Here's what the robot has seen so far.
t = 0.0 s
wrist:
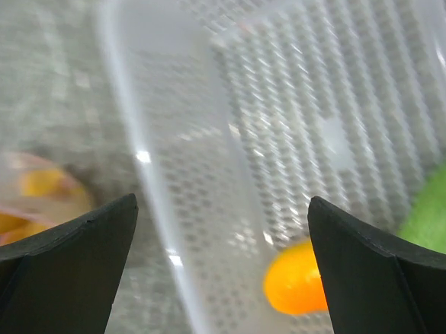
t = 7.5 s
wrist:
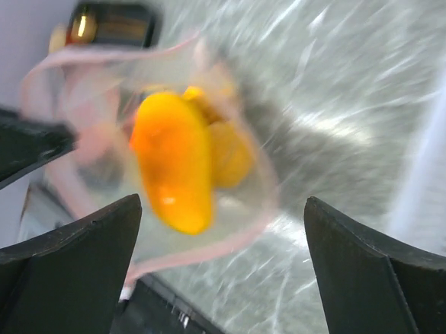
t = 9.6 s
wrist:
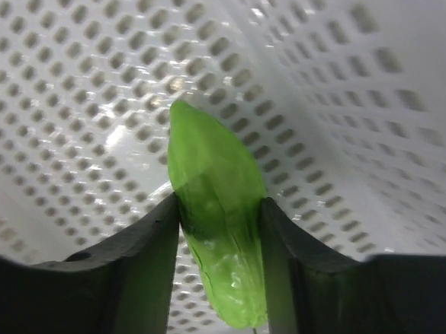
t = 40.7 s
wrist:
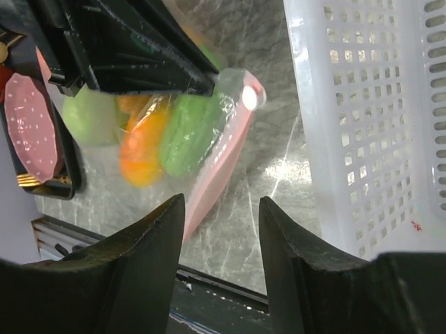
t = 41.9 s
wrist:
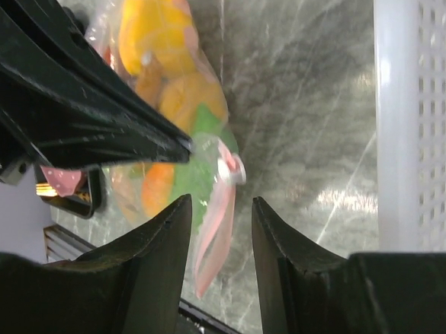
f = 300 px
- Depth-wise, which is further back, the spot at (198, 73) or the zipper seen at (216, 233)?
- the spot at (198, 73)
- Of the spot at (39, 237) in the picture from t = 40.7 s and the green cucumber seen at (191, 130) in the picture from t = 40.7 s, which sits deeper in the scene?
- the spot at (39, 237) in the picture from t = 40.7 s
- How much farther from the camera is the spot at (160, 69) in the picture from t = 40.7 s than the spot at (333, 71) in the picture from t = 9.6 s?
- 11.5cm
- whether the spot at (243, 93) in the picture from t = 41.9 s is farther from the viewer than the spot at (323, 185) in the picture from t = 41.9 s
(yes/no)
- yes
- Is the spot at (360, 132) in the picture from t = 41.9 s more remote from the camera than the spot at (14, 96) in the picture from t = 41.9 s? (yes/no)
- yes
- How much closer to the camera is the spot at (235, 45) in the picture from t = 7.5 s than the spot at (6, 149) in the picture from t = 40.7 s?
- 24.1cm
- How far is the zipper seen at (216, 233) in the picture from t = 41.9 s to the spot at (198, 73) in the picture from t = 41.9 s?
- 13.6cm
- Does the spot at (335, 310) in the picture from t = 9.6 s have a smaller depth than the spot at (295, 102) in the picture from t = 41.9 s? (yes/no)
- yes
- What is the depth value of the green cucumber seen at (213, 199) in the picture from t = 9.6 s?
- 13.3cm
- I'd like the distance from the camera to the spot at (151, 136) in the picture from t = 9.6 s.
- 17.3cm
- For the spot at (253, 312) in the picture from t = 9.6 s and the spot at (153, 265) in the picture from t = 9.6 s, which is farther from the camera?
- the spot at (253, 312) in the picture from t = 9.6 s
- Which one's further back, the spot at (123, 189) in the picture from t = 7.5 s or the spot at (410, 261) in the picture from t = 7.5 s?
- the spot at (123, 189) in the picture from t = 7.5 s
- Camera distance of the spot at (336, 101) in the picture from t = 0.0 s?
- 26.0cm
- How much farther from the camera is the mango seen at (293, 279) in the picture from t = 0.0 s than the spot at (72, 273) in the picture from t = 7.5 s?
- 15.5cm
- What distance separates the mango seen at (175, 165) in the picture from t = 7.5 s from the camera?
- 22.5cm
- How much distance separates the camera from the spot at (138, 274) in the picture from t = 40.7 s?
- 8.1cm
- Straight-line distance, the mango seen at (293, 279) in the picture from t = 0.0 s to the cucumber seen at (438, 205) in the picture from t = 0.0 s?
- 12.1cm
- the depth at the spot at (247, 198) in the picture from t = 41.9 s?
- 31.5cm
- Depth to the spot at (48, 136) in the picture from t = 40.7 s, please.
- 53.9cm
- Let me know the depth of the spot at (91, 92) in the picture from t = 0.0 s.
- 39.0cm
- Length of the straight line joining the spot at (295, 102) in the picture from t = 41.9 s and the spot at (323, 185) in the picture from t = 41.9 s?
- 7.7cm
